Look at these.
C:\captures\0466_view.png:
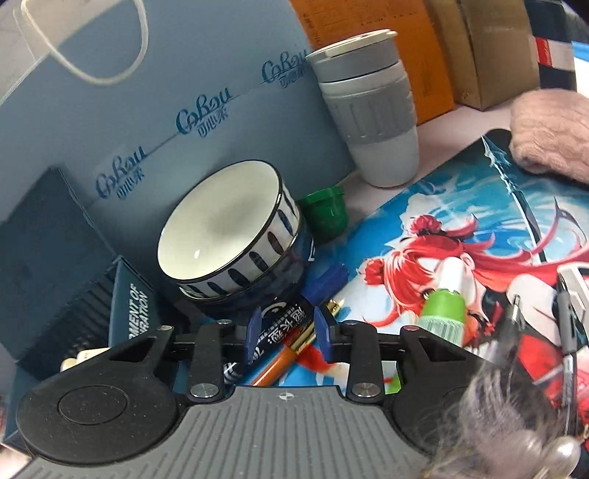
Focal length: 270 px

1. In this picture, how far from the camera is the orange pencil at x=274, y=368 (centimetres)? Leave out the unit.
16.2
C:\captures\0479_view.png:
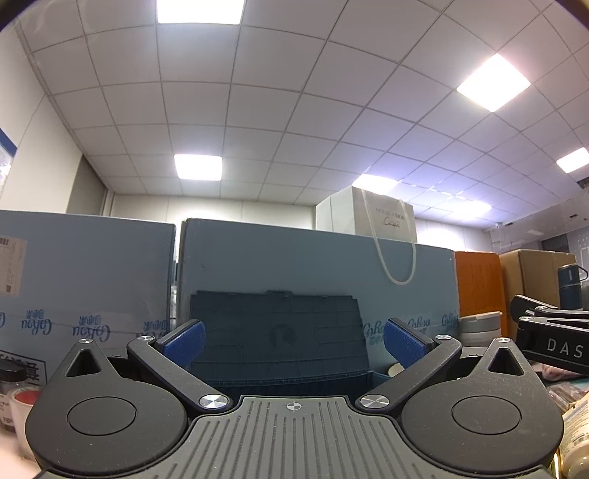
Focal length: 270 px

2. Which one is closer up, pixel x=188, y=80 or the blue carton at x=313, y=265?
blue carton at x=313, y=265
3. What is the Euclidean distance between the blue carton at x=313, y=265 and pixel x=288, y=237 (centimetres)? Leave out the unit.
4.8
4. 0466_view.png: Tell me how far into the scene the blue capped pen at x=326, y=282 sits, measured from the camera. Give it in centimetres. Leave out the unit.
19.1
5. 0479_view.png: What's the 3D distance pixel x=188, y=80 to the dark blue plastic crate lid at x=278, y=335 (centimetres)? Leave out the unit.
225.9
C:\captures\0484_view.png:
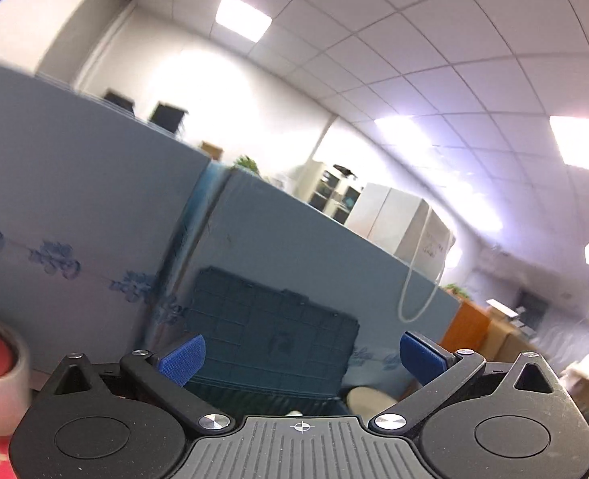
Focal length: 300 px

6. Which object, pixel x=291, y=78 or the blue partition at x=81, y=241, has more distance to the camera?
pixel x=291, y=78
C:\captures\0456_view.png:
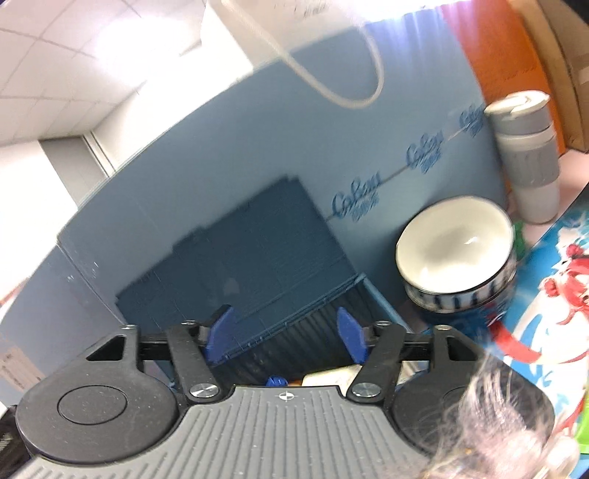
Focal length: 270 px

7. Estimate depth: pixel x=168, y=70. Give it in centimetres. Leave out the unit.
299.1
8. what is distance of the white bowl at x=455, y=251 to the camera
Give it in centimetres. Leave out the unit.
20.3
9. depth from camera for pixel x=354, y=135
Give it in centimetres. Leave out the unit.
21.0
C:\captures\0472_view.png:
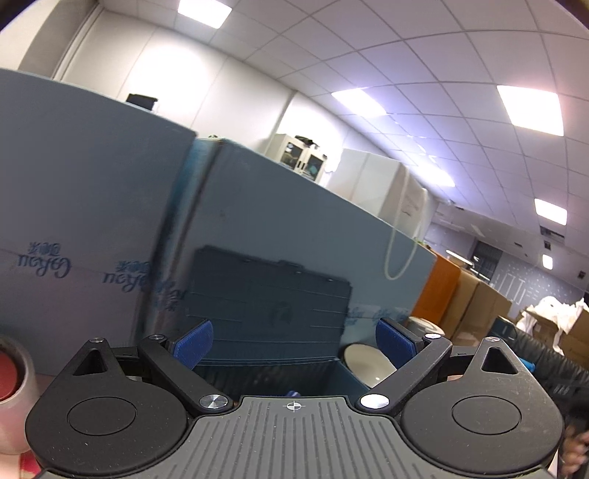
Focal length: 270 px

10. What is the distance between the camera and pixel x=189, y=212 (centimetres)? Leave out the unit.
19.9
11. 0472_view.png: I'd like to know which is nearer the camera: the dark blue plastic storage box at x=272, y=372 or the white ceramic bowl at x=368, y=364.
dark blue plastic storage box
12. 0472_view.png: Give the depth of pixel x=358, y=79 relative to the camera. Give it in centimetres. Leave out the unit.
264.5
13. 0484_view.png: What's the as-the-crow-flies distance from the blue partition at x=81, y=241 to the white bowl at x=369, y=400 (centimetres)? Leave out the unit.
40.5
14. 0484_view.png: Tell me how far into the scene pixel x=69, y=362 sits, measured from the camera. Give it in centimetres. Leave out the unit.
7.3
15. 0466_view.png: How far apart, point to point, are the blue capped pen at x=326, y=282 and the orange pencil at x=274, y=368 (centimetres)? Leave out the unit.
6.9
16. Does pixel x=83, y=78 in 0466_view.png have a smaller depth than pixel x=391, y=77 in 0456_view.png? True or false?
true
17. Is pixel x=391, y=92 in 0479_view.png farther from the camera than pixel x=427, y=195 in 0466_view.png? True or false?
true
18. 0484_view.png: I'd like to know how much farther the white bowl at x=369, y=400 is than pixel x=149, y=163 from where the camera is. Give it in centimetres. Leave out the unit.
15.6
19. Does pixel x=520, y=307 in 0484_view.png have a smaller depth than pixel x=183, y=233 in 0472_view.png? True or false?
false
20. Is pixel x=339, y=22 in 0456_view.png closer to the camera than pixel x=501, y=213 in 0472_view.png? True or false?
true
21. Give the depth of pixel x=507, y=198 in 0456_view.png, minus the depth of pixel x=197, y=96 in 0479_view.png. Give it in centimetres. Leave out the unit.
-170.1
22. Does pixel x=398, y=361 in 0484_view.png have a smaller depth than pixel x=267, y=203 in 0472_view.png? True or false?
false
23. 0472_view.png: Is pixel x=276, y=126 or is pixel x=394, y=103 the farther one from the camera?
pixel x=276, y=126
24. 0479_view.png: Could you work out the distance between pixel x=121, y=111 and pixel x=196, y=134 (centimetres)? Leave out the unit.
83.8
